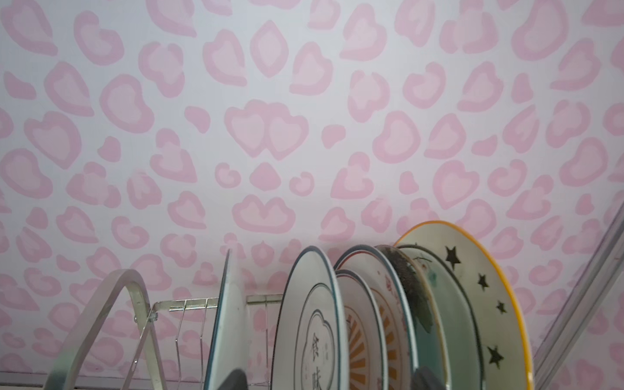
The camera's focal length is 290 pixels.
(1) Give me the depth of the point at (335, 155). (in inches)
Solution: 17.7 in
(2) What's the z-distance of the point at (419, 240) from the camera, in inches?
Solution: 11.8 in
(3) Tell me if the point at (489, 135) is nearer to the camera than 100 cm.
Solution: yes
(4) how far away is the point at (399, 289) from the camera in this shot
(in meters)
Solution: 0.204 m
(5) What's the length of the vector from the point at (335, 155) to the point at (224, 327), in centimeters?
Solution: 32.1 cm
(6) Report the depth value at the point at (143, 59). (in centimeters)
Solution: 41.5 cm
